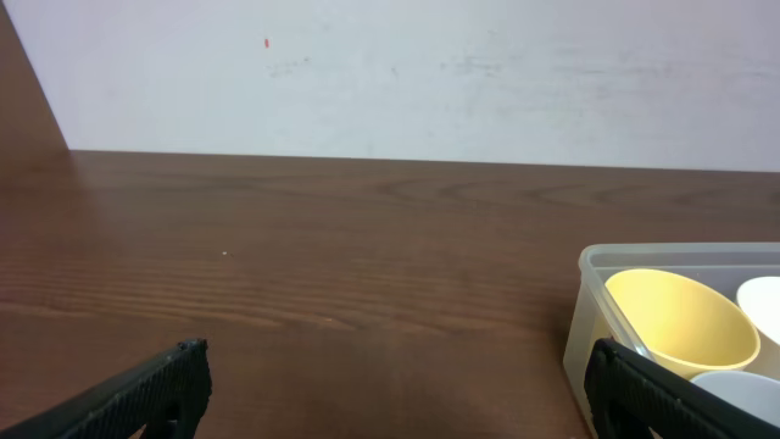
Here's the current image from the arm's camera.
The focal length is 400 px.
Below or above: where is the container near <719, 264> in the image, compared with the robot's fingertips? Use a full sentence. In the image, the container near <719, 264> is above the robot's fingertips.
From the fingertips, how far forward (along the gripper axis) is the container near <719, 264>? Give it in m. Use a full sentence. Looking down the gripper's axis, the fingertips are behind the container near <719, 264> by 0.154 m.
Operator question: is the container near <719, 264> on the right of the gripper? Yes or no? yes
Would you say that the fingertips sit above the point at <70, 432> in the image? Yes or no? Yes.
